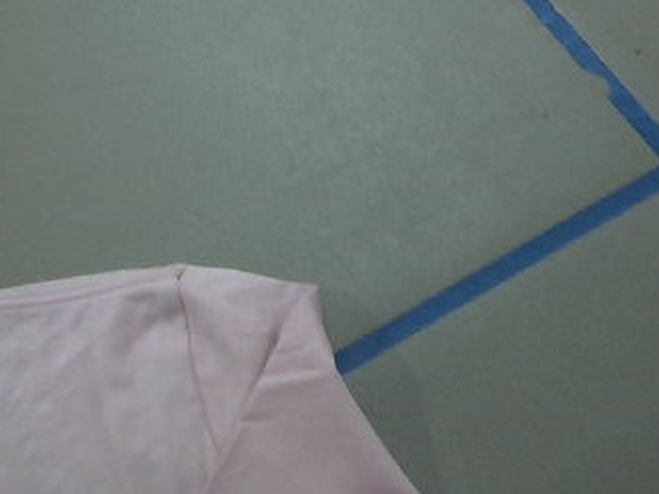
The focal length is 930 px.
Query: Out of the spot at pixel (269, 69) and the spot at pixel (406, 323), which one is the farther away?
Result: The spot at pixel (269, 69).
Query: Camera distance of the spot at pixel (123, 295)?
Result: Around 40.1 centimeters.
Query: From the camera's point of view, is the spot at pixel (631, 484) more than 24 centimeters away? Return a boolean.
Result: True
Query: Is the camera closer to the spot at pixel (533, 454) than to the spot at pixel (639, 53)? Return a boolean.
Result: True
Query: How far is the spot at pixel (228, 249) from me, looking through this camera?
Result: Around 40.5 centimeters.
Query: What is the Euclidean distance between the spot at pixel (228, 249) and the spot at pixel (269, 69)?
Result: Around 9.5 centimeters.
Query: dist the spot at pixel (123, 295) to the spot at pixel (406, 323)?
Result: Around 12.0 centimeters.
